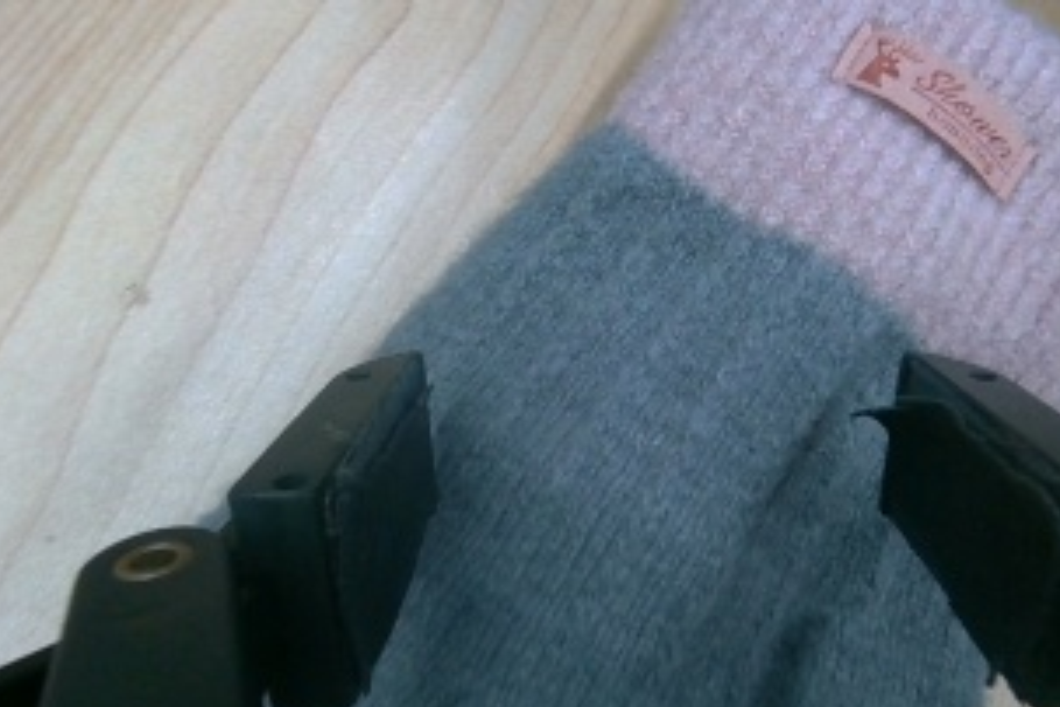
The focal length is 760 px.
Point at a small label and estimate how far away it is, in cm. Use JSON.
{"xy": [890, 64], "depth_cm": 10.7}
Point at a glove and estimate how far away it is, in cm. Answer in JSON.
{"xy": [676, 628], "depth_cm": 10.4}
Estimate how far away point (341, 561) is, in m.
0.069
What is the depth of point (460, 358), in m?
0.108
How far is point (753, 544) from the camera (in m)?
0.107
